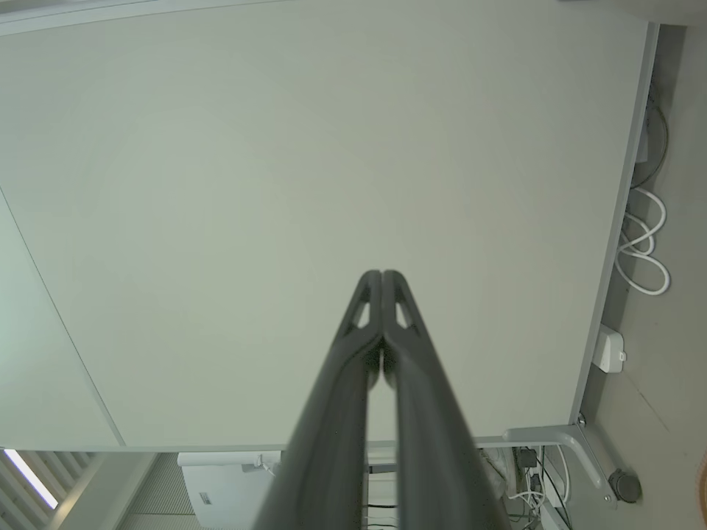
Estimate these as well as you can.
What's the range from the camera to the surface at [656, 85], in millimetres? 586
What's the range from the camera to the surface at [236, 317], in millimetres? 784
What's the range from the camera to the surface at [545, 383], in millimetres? 811
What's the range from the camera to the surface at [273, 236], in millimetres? 697
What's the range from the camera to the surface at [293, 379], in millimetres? 850
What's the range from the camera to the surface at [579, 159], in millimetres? 591
